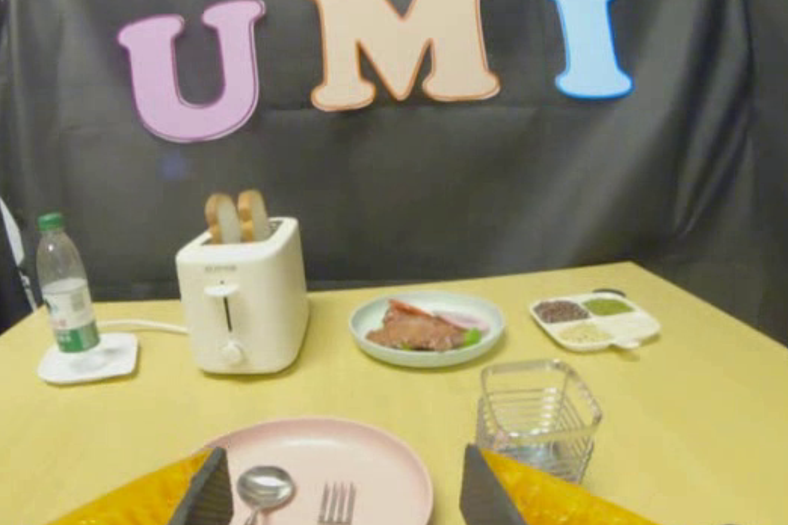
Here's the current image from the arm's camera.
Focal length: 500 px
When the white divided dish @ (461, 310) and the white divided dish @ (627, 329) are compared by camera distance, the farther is the white divided dish @ (461, 310).
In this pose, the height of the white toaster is 7 inches.
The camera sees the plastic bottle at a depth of 21 inches.
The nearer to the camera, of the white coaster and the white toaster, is the white toaster.
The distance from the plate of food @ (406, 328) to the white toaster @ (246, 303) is 8 inches.
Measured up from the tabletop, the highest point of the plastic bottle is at 9 inches.
